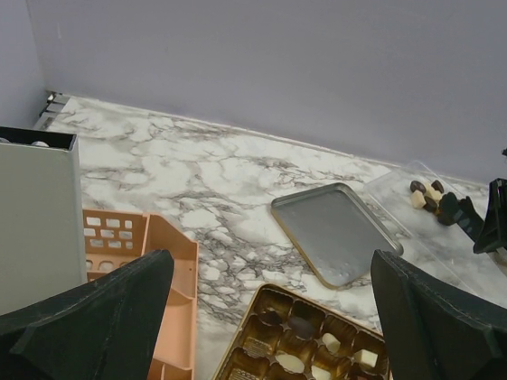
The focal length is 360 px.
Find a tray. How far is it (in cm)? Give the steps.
Pixel: (333, 228)
Opposite edges: (308, 190), (367, 272)
Apparent size = √((367 − 308)² + (272 − 190)²) = 101 px
Real size ≈ 18.4 cm
Depth = focal length × real size / apparent size = 360 × 18.4 / 101 = 65.6 cm
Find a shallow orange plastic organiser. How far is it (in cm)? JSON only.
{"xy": [117, 236], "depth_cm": 43.3}
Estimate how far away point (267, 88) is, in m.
0.683
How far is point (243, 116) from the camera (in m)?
0.723
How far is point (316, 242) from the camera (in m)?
0.579
